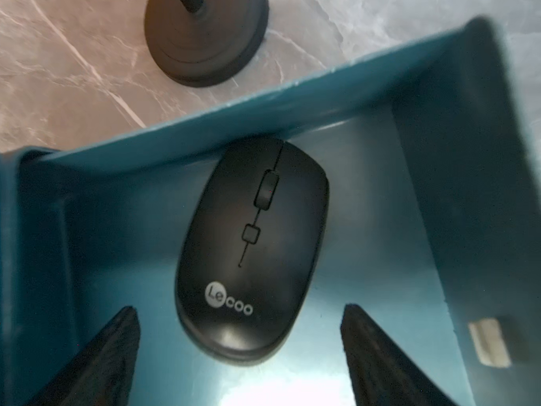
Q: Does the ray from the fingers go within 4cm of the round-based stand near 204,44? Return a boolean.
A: false
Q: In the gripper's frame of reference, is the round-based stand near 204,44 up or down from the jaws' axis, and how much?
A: up: 7.5cm
